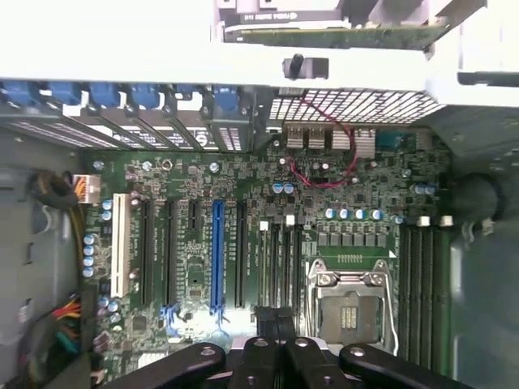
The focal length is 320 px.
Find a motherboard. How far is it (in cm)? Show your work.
Position in the image: (200, 238)
Edges: (85, 267), (441, 240)
Span in the image = sqrt((441 - 85)^2 + (267 - 240)^2) = 357 px
Physical span ≈ 31.3 cm
Depth = focal length * physical span / span in the image = 320 * 31.3 / 357 = 28.1 cm
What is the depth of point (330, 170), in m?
0.284
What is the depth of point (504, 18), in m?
0.305
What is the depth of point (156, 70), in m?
0.129
